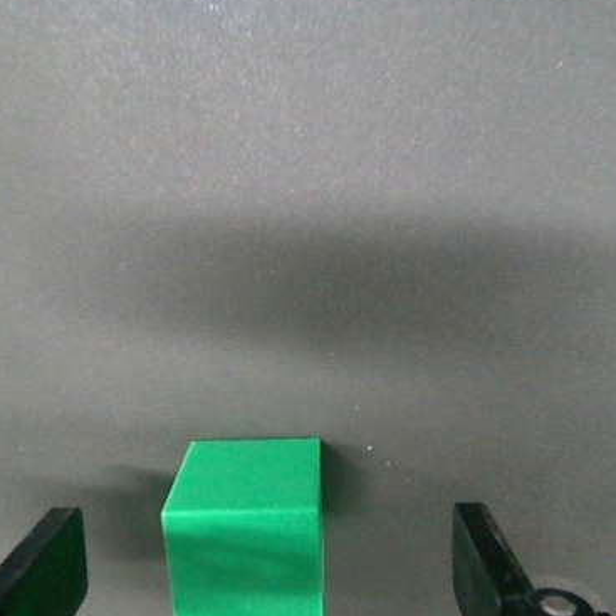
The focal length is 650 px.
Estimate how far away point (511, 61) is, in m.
0.149
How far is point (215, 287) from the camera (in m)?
0.164
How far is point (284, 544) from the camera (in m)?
0.146
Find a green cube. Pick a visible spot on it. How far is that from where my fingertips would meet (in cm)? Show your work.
Where the fingertips would meet: pixel (271, 550), depth ≈ 16.4 cm
Green cube: pixel (242, 514), depth ≈ 14.5 cm
Forward = object depth − fingertip depth = 14.5 − 16.4 = -1.9 cm
Right of the fingertips ≈ -0.5 cm
Down from the fingertips ≈ -1.5 cm
Straight-line distance = √(forward² + right² + down²) = √((-1.9)² + (-0.5)² + (-1.5)²) = 2.5 cm
